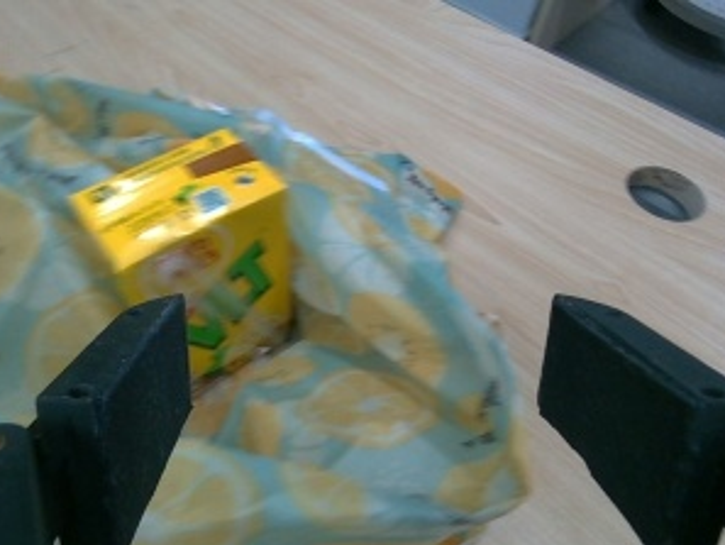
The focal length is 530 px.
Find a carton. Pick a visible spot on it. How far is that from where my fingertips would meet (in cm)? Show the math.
Where the fingertips would meet: at (363, 323), depth ≈ 11.2 cm
Carton: at (186, 238), depth ≈ 17.2 cm
Ahead = object depth − fingertip depth = 17.2 − 11.2 = 6.0 cm
Right of the fingertips ≈ -5.2 cm
Down from the fingertips ≈ -2.4 cm
Distance = √(ahead² + right² + down²) = √(6.0² + (-5.2)² + (-2.4)²) = 8.3 cm
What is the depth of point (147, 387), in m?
0.079
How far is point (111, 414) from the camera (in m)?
0.067
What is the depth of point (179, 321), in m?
0.093
